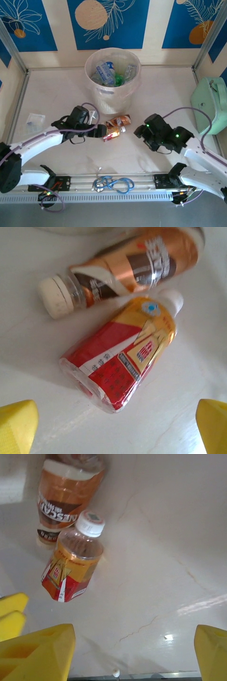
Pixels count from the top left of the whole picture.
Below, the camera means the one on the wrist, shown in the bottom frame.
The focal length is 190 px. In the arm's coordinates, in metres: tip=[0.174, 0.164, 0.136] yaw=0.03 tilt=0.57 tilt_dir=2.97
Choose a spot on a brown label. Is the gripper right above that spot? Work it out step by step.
Brown label: pixel (67, 496)
Going straight down, the gripper lands at: (198, 564)
Offset right in the image ≈ -0.127 m
Offset up in the image ≈ 0.067 m
Image right, in the arm's axes = (cos(yaw), sin(yaw)) = (cos(0.03), sin(0.03)) = (1.000, 0.030)
Image up, in the arm's axes = (-sin(yaw), cos(yaw)) = (-0.030, 1.000)
Move = offset right × image right + offset up × image up = -0.127 × (1.000, 0.030) + 0.067 × (-0.030, 1.000) = (-0.129, 0.063) m
Goal = tip + move = (0.174, 0.164) + (-0.129, 0.063) = (0.045, 0.227) m
Length of the move = √((-0.129)² + 0.063²) = 0.144 m
Lined up (within 0.02 m)? 0.144 ≥ 0.02, so no
